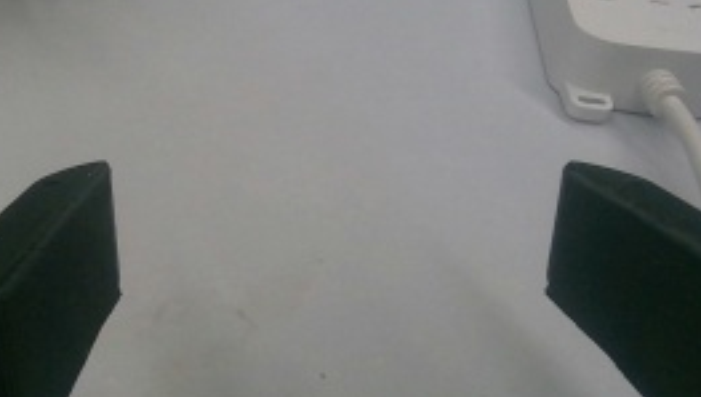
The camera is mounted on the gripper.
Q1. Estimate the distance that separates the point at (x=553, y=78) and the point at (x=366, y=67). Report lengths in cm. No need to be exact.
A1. About 8 centimetres, straight-line.

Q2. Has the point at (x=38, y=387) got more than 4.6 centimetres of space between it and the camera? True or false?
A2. true

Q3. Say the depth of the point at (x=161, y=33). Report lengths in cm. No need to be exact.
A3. Maybe 26 centimetres.

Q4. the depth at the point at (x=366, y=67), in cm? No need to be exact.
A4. About 26 centimetres from the camera.

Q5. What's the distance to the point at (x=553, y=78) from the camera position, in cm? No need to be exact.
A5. About 26 centimetres.

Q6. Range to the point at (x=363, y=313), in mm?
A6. Roughly 171 millimetres.

